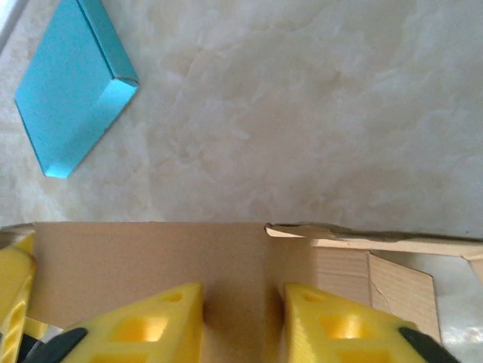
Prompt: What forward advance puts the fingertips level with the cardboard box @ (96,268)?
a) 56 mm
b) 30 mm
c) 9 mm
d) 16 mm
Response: b

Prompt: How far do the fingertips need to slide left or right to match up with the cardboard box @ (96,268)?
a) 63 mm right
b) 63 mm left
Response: b

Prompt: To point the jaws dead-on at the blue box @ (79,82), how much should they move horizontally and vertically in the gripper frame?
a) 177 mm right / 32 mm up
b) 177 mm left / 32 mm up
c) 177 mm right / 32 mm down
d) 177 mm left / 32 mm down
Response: b

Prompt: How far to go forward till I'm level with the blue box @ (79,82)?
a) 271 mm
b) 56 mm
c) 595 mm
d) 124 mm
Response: a

